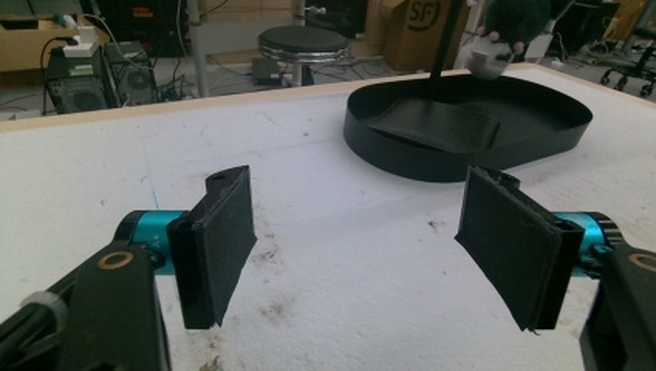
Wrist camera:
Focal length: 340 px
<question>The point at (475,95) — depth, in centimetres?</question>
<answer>45.4</answer>
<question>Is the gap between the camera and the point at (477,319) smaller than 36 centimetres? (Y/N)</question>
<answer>Y</answer>
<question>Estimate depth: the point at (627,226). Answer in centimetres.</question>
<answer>26.0</answer>
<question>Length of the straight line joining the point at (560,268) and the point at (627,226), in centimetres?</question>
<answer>26.4</answer>
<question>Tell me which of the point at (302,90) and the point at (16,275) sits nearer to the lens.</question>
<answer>point at (16,275)</answer>
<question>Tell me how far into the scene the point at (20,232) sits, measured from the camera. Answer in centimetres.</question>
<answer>20.7</answer>
